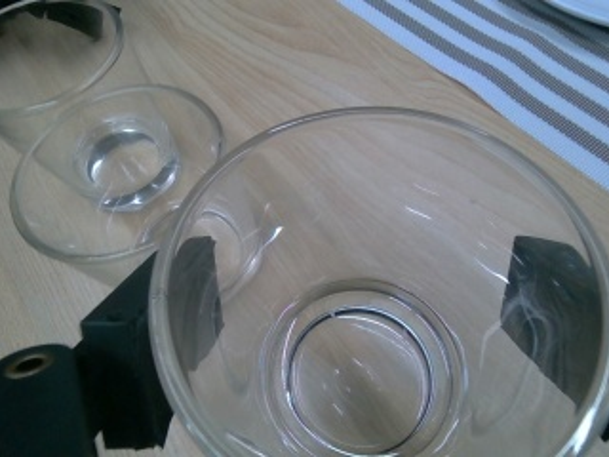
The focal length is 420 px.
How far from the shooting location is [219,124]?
25.8 cm

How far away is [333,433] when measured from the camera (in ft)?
0.537

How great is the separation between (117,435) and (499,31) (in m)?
0.308

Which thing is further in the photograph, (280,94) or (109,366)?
(280,94)

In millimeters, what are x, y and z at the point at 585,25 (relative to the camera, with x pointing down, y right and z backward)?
(-136, 188, -265)

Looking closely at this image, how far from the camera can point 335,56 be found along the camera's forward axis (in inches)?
10.87

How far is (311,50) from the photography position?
0.923 ft

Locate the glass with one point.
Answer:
[381, 315]

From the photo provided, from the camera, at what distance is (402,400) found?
0.539ft

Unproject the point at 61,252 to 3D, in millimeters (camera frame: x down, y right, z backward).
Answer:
(13, -128, -225)

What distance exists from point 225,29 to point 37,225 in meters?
0.181

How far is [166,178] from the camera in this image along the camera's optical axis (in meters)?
0.239

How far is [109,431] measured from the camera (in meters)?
0.068

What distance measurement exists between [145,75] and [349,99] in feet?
0.467

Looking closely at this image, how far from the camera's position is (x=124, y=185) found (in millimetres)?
238

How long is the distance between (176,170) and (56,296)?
0.089 meters

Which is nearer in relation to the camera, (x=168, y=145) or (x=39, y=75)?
(x=168, y=145)
